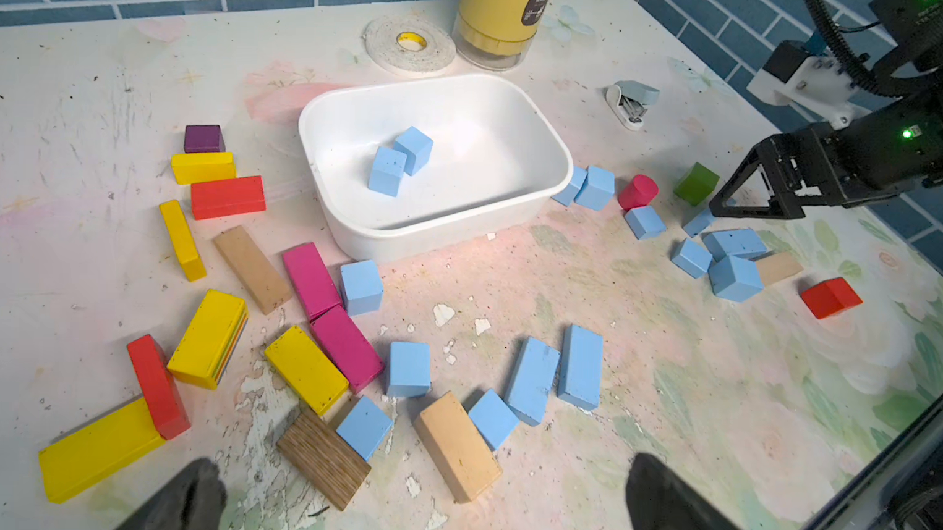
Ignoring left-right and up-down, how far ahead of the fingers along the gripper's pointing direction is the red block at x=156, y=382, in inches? 5.2 inches
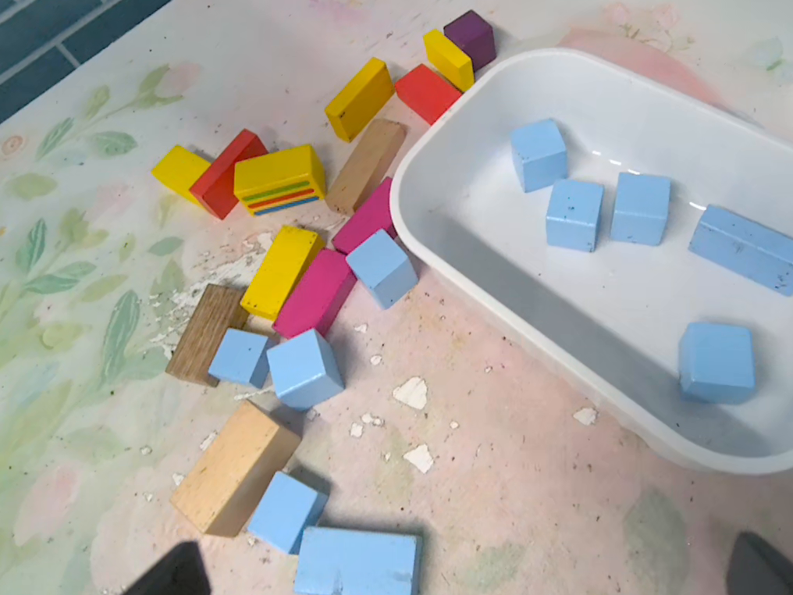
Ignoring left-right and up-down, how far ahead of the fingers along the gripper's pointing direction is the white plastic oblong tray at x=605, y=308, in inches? 8.3 inches
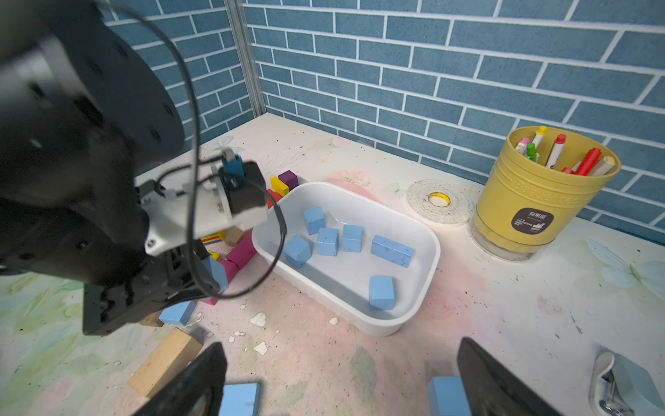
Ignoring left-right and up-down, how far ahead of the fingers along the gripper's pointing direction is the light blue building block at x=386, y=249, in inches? 9.4 inches
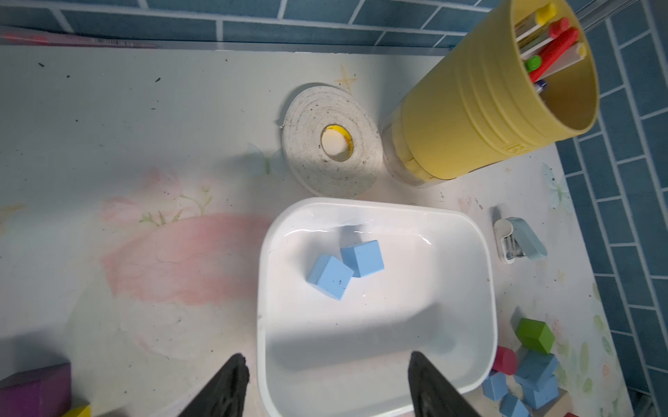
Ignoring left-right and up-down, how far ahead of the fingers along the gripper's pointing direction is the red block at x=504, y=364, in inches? 5.1 inches
